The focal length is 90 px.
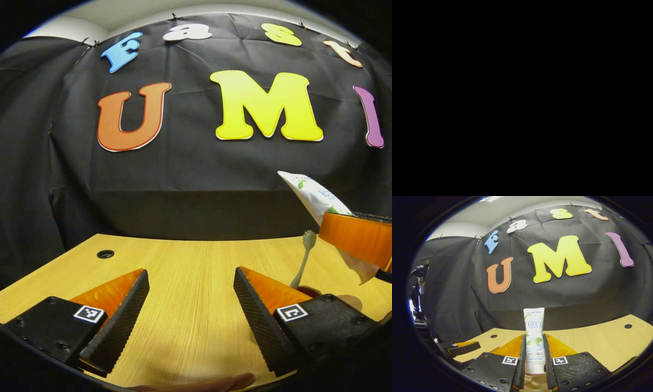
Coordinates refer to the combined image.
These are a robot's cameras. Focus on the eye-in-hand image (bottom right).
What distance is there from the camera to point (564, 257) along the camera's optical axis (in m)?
0.433

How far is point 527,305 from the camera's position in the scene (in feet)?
1.778

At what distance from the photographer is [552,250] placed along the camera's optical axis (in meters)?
0.475

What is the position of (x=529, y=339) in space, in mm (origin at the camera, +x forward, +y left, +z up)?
(107, -7, -73)

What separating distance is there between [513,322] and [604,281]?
2.153ft

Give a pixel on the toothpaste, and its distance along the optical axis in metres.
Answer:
(534,332), 0.118 metres

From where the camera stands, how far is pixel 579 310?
1.299ft

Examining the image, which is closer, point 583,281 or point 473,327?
point 583,281

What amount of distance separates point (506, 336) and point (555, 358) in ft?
1.835

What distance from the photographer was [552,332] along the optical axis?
0.452 meters

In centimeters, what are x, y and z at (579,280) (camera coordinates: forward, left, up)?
(39.1, -30.0, 8.7)

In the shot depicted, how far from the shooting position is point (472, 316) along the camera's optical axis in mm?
882

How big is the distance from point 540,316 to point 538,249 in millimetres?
556

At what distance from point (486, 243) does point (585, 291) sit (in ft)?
4.035

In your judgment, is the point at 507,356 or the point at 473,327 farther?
the point at 473,327

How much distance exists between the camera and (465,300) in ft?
2.850

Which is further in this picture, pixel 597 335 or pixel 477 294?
pixel 477 294

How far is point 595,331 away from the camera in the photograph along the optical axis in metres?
0.297
